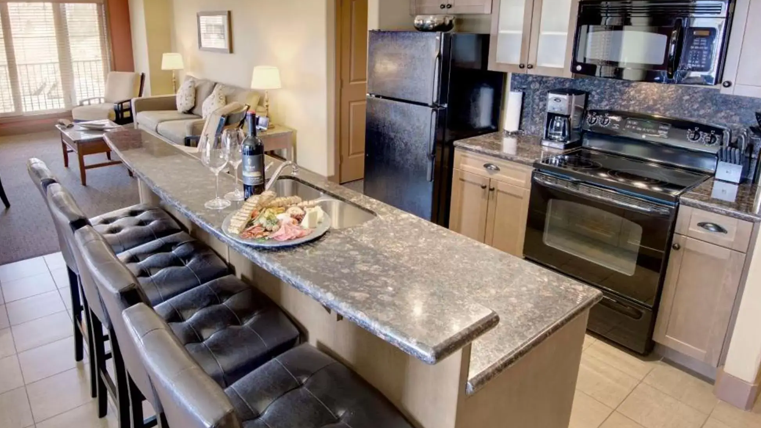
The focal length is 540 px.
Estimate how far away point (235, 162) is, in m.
2.055
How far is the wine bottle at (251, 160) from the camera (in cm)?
197.4
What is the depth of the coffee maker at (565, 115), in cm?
336.3
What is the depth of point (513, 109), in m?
3.816
